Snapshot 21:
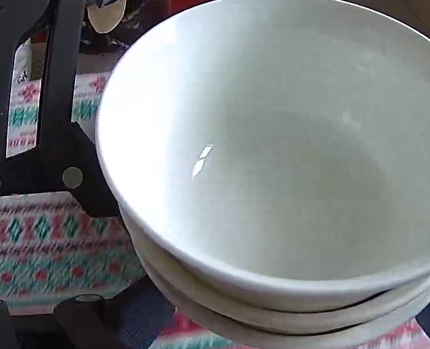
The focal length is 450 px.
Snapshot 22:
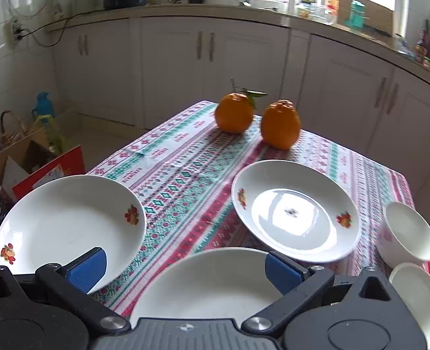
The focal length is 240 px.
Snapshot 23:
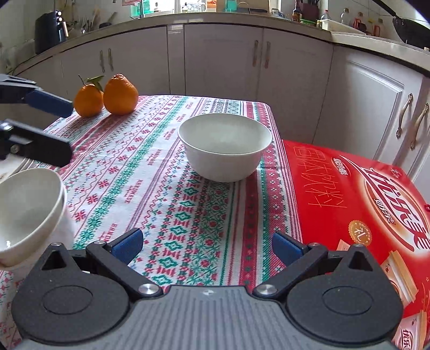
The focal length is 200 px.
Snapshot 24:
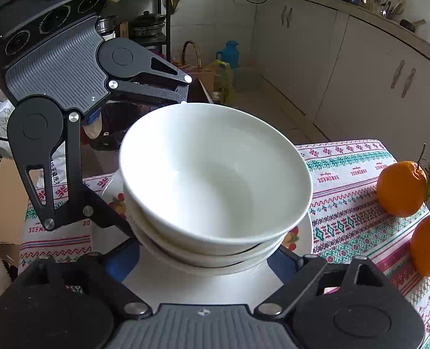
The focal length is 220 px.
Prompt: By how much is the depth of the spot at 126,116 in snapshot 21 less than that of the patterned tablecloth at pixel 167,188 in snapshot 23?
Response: 11.6 cm

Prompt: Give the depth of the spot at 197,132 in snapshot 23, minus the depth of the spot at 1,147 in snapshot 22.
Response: -68.5 cm

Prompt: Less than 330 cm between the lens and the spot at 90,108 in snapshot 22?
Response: Yes

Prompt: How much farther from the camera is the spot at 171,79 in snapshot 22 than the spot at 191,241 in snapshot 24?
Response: 111.9 cm

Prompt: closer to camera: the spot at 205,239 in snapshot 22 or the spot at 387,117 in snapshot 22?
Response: The spot at 205,239 in snapshot 22

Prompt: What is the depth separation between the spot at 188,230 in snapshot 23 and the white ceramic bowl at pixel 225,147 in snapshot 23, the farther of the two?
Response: 8.7 cm

